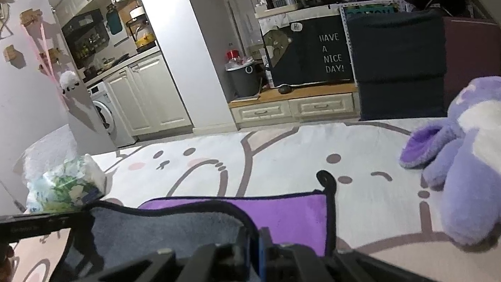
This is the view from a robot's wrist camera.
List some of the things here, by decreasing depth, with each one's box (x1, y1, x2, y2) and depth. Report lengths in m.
- white washing machine: [88, 82, 136, 148], 2.680 m
- white cabinet: [103, 53, 190, 135], 2.339 m
- yellow coffee maker: [126, 7, 156, 53], 2.164 m
- gray trash bin: [227, 59, 260, 97], 2.022 m
- white cabinet: [232, 101, 292, 124], 2.016 m
- white cabinet: [289, 94, 354, 117], 1.847 m
- black letter board: [263, 15, 353, 87], 1.718 m
- white storage shelf: [254, 5, 298, 19], 1.598 m
- dark gray chair: [347, 11, 446, 120], 0.778 m
- floral tissue pack: [27, 154, 106, 213], 0.409 m
- purple cloth: [139, 192, 329, 256], 0.265 m

